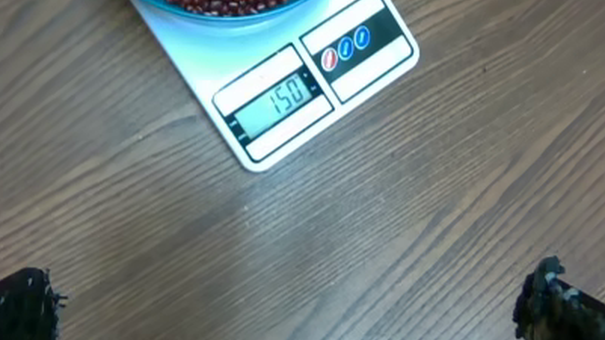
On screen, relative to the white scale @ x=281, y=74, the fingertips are lower.
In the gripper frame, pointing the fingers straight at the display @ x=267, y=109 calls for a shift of 2 centimetres to the left and 7 centimetres down.
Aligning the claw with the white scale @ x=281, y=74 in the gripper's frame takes 1 centimetre to the left and 5 centimetres down.
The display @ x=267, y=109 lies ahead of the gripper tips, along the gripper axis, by 23 centimetres.
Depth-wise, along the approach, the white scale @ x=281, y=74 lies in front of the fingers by 24 centimetres.
